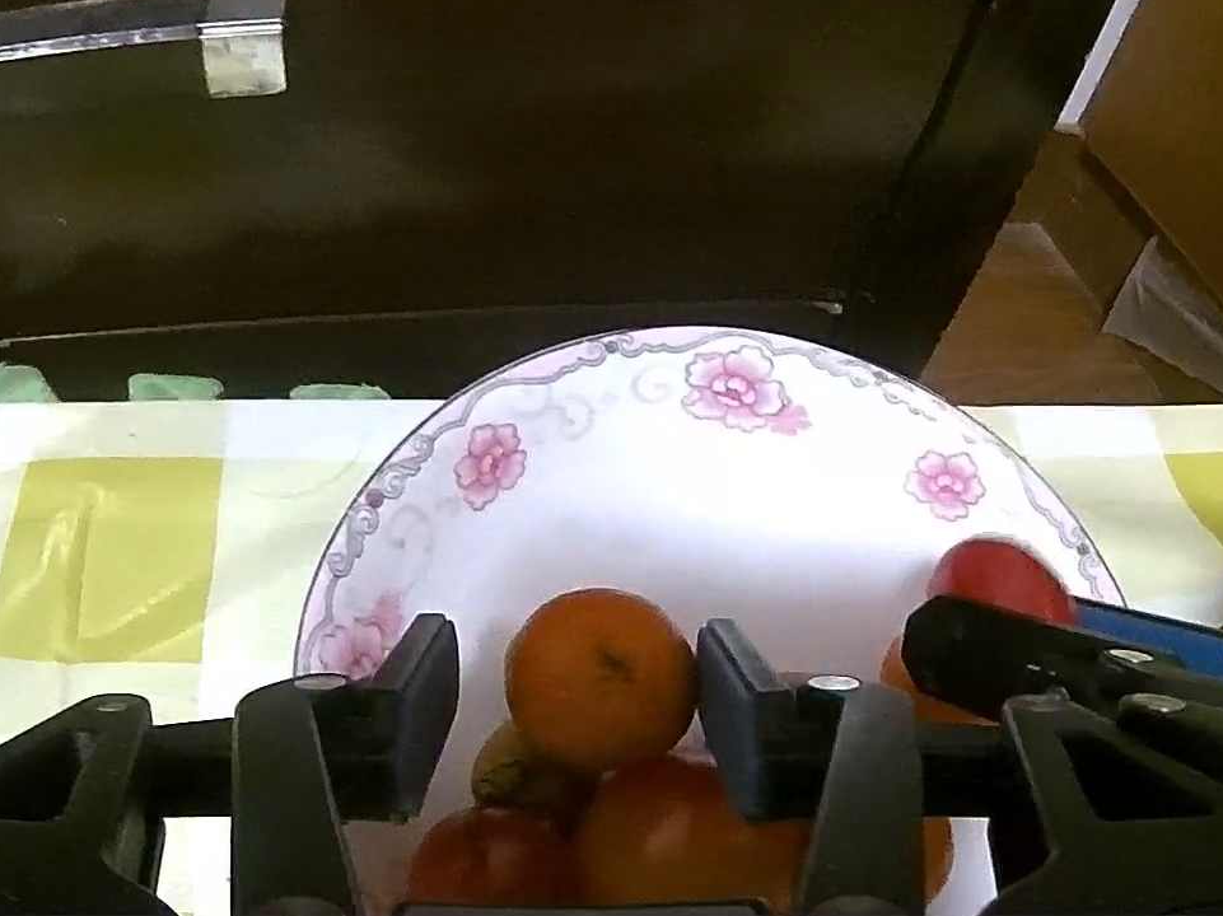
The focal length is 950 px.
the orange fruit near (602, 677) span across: 32 millimetres
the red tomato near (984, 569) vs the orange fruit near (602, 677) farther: the red tomato
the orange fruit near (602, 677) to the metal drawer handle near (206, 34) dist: 154 millimetres
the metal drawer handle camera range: 182 millimetres
